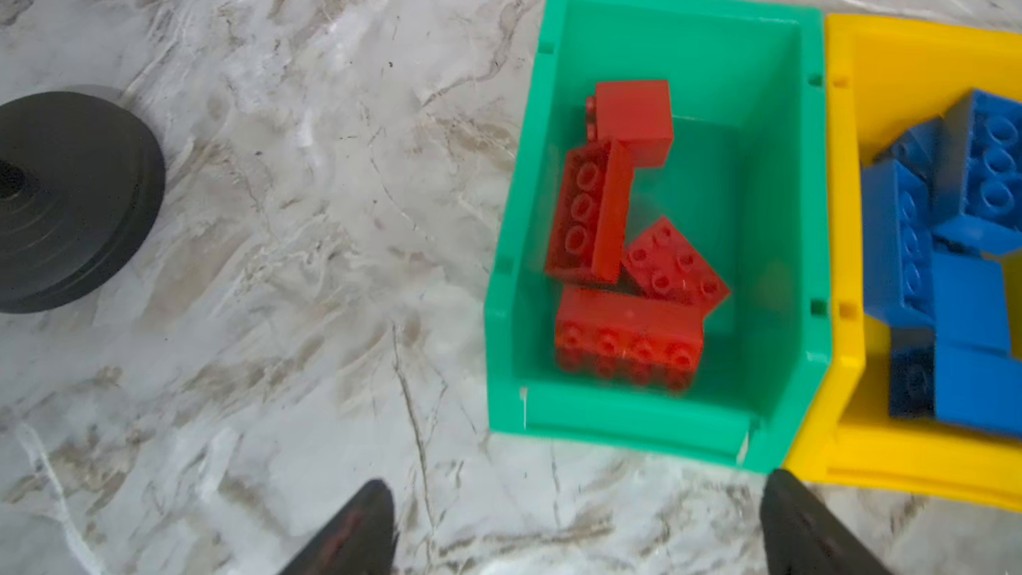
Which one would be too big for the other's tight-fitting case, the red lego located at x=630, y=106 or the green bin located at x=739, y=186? the green bin
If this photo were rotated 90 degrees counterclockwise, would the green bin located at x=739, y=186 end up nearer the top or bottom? top
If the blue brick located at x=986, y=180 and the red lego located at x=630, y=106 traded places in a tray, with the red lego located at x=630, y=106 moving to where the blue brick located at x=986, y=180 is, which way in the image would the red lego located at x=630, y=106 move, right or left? right
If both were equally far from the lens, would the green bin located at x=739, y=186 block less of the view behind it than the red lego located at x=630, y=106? no
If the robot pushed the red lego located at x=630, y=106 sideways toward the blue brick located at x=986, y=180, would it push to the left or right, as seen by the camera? right
